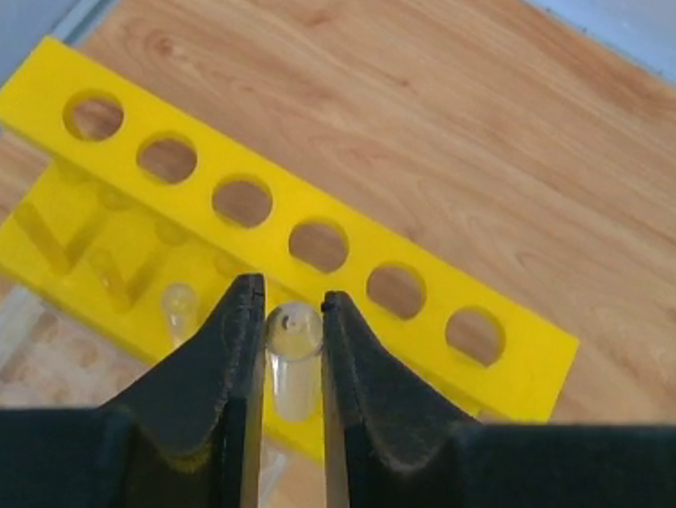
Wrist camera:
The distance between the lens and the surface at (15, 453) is 0.033 meters.
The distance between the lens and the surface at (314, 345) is 0.143 meters.
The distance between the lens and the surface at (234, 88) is 0.367 meters.
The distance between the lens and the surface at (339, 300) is 0.137 meters.
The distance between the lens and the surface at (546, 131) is 0.393 meters.
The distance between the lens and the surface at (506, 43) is 0.408 meters.
